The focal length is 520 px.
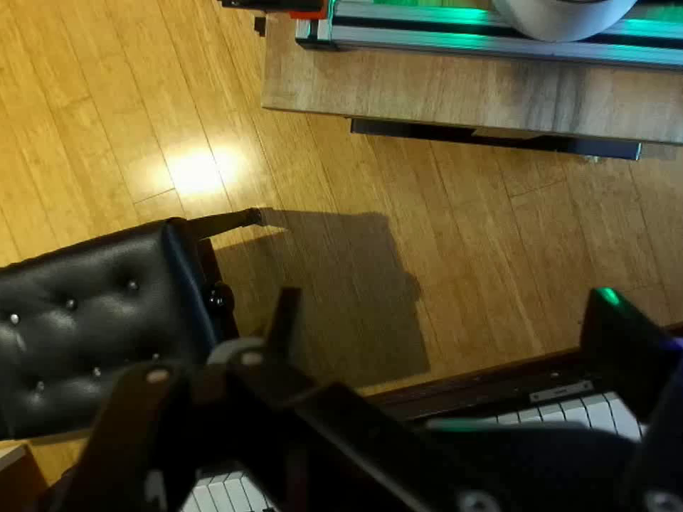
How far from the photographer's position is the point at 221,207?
56.46 inches

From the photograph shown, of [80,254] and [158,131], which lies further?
[158,131]

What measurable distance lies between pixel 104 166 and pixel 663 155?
1445mm

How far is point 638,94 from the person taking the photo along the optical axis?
0.526 meters

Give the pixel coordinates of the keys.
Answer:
[595,412]

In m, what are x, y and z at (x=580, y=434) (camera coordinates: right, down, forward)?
(0.046, 0.034, 0.099)

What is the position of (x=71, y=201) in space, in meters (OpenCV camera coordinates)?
(-0.796, -0.161, 1.542)

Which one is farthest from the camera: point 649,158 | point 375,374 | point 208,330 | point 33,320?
point 375,374

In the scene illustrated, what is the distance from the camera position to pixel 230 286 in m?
1.454

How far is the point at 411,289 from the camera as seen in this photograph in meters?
1.342

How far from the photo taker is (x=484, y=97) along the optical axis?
553 mm

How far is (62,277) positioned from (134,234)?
175 mm

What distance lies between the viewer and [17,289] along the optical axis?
1.059 meters

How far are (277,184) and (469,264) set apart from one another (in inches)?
21.22

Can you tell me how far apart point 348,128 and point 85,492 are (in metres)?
1.298

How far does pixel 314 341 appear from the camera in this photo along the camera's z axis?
1419 millimetres

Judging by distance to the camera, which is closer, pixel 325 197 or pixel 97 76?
pixel 325 197

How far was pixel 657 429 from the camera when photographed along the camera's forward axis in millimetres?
88
